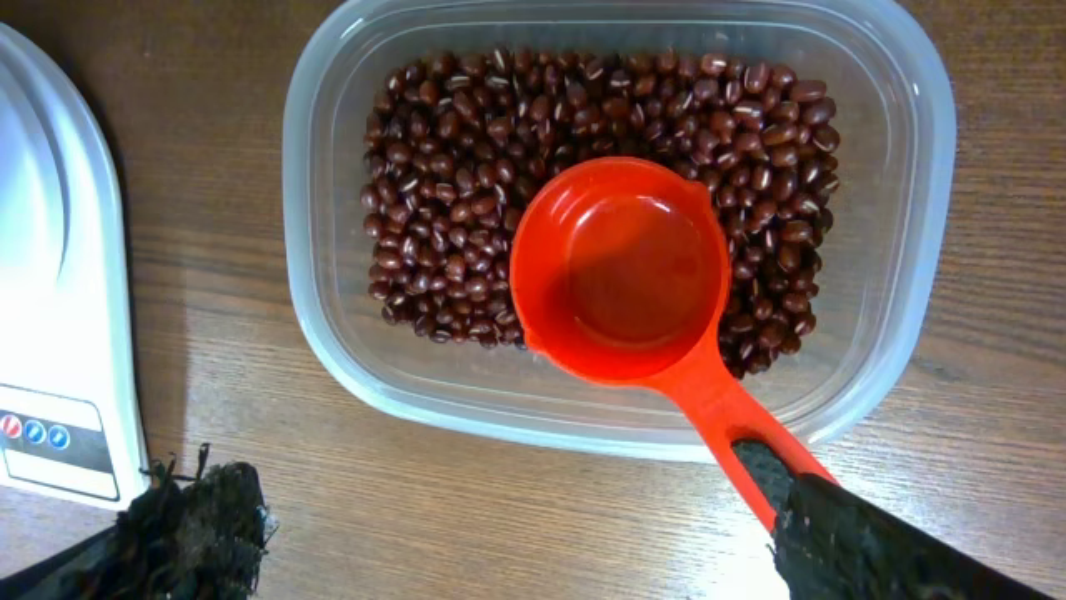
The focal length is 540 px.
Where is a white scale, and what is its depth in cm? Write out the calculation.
Pixel: (72, 435)
Edges: (74, 87), (74, 500)
Size in the image = 500 - 87 = 413 px
Actual size ≈ 19.6 cm
Distance = focal length · actual size / size in the image = 540 · 19.6 / 413 = 25.6 cm
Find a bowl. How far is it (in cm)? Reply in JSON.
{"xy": [412, 30], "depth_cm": 14.1}
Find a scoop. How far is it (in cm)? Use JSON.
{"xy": [620, 257], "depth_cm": 15.4}
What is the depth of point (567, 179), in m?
0.143
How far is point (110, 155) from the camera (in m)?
0.231
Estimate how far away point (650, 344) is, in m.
0.153
